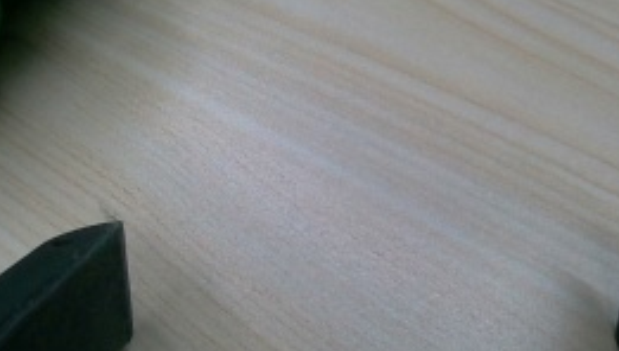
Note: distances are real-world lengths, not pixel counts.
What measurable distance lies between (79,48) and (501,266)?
115mm

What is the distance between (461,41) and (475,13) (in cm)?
1.1

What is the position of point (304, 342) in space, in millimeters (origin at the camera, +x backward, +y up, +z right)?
(-96, -32, -1)

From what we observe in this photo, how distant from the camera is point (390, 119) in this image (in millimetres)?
122

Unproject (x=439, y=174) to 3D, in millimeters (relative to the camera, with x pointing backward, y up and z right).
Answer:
(-114, 0, 29)

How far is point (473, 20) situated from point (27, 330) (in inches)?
4.90

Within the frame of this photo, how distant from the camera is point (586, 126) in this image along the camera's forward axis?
11.9cm

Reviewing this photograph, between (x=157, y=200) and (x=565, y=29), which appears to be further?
(x=565, y=29)

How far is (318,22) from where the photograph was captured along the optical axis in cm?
13.8

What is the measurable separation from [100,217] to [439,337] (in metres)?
0.07

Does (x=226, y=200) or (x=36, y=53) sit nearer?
(x=226, y=200)

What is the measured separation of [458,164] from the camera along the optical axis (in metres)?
0.12

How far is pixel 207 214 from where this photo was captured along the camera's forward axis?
11.0cm

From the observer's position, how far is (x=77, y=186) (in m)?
0.11

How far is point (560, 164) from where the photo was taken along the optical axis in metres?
0.11

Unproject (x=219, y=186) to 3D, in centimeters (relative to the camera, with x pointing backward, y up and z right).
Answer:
(-11.3, -0.2, -2.0)

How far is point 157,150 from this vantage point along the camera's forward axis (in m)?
0.12

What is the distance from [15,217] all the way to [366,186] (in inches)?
2.97

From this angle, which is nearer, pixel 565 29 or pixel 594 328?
pixel 594 328

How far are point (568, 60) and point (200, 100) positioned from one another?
0.09 m

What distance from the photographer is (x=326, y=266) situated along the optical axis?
0.339 feet
